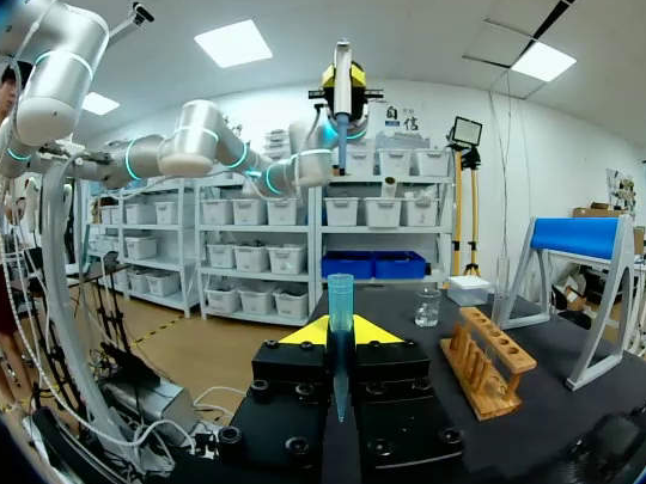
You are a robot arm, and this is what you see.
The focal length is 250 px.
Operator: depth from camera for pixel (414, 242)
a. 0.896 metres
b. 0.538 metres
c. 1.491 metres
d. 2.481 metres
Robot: d.
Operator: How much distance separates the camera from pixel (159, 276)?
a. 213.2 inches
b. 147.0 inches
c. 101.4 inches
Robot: c.
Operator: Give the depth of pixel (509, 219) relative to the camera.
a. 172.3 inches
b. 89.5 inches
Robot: b.
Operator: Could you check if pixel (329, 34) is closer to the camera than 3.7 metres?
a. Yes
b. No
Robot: a.
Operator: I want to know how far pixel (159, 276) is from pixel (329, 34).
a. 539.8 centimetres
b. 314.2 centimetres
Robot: b.
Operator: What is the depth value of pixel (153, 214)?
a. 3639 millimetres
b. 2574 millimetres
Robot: b.
